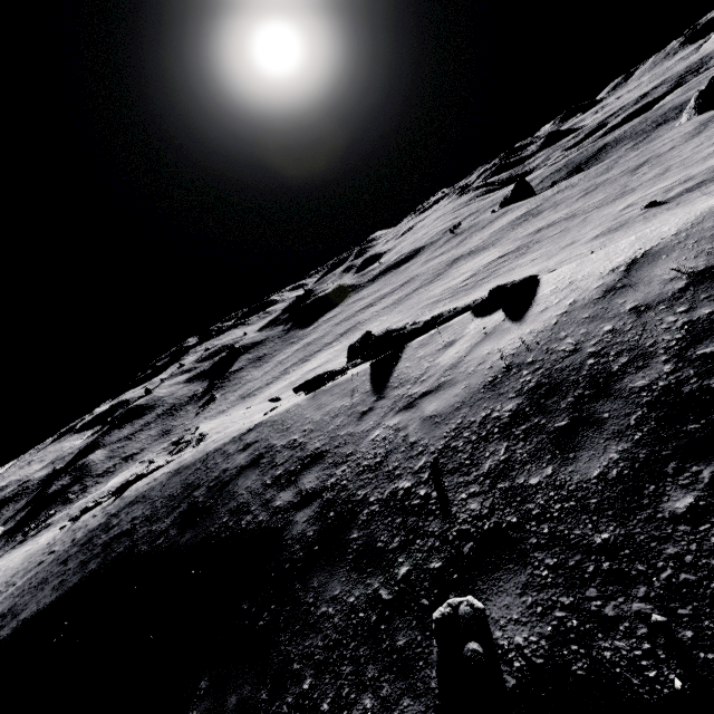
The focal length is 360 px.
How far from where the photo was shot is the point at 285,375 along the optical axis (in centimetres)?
6750

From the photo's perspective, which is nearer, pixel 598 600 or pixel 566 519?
pixel 598 600

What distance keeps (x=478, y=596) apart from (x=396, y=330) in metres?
7.23

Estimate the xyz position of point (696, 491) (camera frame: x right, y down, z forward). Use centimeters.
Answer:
(232, 92, 244)

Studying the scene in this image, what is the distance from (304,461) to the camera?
22.6ft

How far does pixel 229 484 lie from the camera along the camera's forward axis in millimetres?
8062

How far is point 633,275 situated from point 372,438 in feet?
14.2

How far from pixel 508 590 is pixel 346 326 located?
76.1 metres

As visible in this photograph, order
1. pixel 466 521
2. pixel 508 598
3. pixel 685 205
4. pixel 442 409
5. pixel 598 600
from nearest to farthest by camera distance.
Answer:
pixel 598 600, pixel 508 598, pixel 466 521, pixel 442 409, pixel 685 205

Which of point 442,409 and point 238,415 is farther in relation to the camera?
point 238,415

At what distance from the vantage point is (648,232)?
515 cm

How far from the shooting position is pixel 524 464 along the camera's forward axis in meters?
3.48

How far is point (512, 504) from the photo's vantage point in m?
3.25

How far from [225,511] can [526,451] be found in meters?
6.00

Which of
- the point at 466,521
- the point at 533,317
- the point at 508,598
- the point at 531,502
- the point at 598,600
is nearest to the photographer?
the point at 598,600

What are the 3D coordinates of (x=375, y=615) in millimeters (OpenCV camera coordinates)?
(172, 2419, 3344)

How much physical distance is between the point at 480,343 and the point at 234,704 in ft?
19.0

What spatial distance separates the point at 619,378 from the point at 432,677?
308cm

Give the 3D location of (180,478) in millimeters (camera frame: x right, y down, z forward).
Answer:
(-5294, 3624, 10688)

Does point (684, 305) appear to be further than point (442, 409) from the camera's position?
No

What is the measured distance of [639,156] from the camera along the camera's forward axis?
6394cm

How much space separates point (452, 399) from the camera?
16.8ft

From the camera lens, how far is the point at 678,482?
8.34 ft
